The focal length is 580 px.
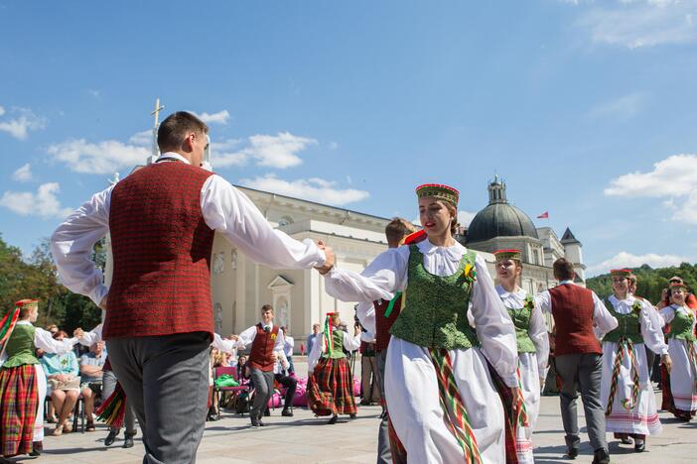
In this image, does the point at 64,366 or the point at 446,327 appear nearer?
the point at 446,327

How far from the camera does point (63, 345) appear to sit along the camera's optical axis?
9750 millimetres

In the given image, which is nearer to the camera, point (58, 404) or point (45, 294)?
point (58, 404)

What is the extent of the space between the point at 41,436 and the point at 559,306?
7.00 metres

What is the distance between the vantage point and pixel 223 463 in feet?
21.5

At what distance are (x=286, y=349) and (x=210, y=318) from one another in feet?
34.4

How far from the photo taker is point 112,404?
3199 mm

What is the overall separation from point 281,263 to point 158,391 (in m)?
0.87

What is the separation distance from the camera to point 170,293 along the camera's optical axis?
262 centimetres

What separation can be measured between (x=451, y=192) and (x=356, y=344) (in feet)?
28.4

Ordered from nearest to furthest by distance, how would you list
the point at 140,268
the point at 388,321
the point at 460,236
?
the point at 140,268 → the point at 388,321 → the point at 460,236

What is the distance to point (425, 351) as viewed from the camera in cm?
347

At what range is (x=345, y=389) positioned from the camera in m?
10.9

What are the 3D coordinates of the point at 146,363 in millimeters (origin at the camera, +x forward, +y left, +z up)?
(2598, 908, -592)

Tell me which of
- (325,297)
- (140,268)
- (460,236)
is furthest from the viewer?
(460,236)

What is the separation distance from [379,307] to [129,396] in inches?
122

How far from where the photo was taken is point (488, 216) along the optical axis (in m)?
70.2

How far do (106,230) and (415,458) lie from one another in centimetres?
211

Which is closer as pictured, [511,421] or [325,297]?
[511,421]

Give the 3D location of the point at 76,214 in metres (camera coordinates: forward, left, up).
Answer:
(3.11, 1.46, 0.09)

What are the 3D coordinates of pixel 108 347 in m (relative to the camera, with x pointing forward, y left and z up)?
(2.70, 1.12, -0.54)

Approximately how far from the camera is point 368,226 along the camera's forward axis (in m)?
53.6

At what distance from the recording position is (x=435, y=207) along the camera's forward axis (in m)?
3.94
